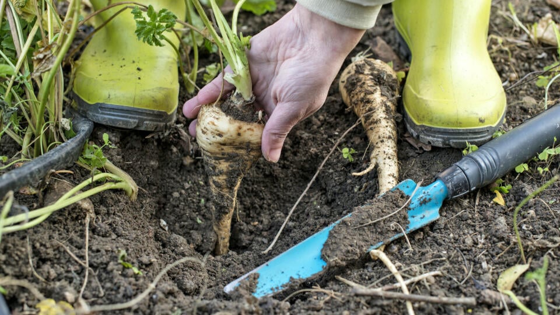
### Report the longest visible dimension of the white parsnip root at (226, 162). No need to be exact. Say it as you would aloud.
Seventeen centimetres

